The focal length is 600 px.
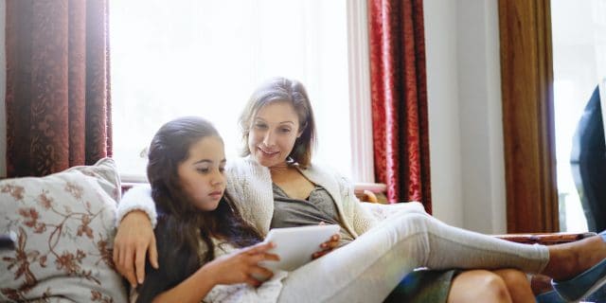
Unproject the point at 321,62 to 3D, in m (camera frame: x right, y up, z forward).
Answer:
(0.09, 0.42, 2.84)

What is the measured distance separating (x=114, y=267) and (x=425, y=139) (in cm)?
199

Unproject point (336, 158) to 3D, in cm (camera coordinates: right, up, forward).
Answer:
(16, -3, 288)

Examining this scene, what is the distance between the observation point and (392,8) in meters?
2.90

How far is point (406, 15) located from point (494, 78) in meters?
0.67

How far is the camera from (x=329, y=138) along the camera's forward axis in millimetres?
2857

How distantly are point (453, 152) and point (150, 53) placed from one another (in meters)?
1.83

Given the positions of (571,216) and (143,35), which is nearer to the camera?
(143,35)

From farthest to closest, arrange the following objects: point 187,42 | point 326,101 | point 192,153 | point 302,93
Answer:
point 326,101 > point 187,42 > point 302,93 > point 192,153

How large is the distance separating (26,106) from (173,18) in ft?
2.72

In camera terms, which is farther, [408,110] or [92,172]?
[408,110]

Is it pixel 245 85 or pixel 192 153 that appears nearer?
pixel 192 153

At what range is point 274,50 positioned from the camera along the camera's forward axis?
266 centimetres

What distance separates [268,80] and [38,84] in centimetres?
69

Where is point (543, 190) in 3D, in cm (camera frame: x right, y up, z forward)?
(125, -20, 309)

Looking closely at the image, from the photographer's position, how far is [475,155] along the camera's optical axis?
329 centimetres

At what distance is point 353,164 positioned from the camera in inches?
113

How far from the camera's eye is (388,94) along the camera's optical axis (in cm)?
289

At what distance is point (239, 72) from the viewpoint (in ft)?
8.29

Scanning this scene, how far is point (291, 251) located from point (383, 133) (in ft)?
5.40

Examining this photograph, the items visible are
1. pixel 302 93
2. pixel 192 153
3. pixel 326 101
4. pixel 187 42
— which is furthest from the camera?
pixel 326 101

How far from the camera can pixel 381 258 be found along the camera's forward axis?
1.39 m

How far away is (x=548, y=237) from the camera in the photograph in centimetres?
198
